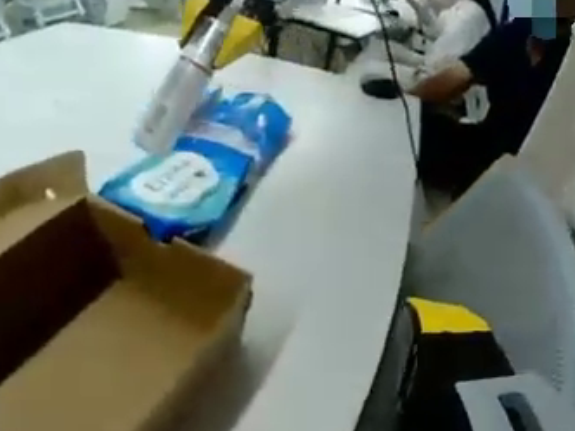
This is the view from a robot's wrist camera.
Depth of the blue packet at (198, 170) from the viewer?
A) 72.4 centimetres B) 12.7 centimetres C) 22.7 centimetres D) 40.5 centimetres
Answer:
D
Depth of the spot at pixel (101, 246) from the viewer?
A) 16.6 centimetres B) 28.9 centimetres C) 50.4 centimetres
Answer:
B
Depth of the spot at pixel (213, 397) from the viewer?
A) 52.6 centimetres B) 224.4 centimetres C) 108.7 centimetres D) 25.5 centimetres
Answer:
D
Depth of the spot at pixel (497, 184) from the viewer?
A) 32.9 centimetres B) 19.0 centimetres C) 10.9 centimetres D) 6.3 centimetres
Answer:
A
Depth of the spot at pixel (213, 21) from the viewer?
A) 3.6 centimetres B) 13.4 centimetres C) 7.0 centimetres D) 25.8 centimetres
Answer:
D
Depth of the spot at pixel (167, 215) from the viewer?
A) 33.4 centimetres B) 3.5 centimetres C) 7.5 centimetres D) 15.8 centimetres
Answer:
A
